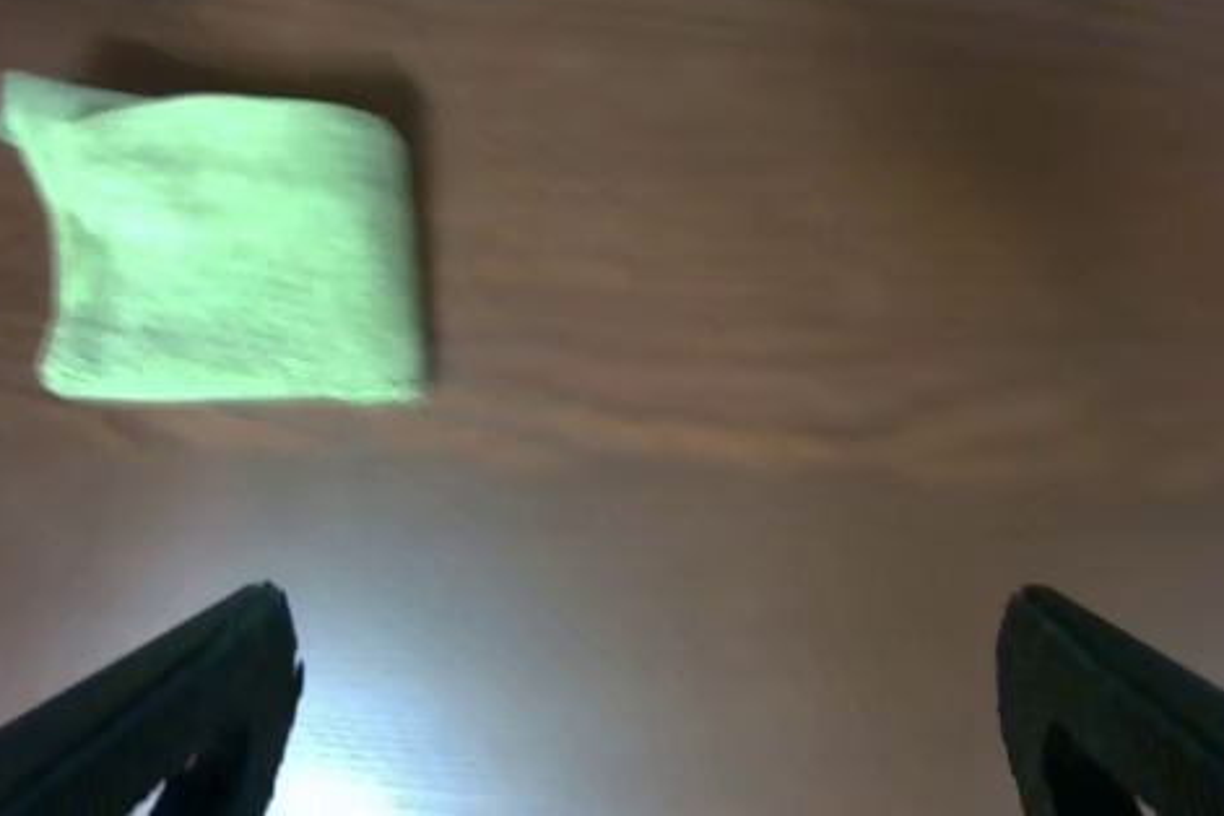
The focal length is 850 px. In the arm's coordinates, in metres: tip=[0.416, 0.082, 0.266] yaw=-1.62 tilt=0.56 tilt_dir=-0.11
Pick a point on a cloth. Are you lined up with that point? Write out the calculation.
Cloth: at (222, 196)
Where the gripper would land: (612, 505)
Error right in the picture ≈ -0.155 m
Error up in the picture ≈ 0.122 m
Picture right, in the arm's axes = (cos(yaw), sin(yaw)) = (cos(-1.62), sin(-1.62)) = (-0.049, -0.999)
Picture up, in the arm's axes = (-sin(yaw), cos(yaw)) = (0.999, -0.049)
Move = error right × picture right + error up × picture up = -0.155 × (-0.049, -0.999) + 0.122 × (0.999, -0.049) = (0.129, 0.149) m
Goal = tip + move = (0.416, 0.082) + (0.129, 0.149) = (0.545, 0.231) m
Length of the move = √(0.129² + 0.149²) = 0.197 m
Lined up (within 0.02 m)? 0.197 ≥ 0.02, so no
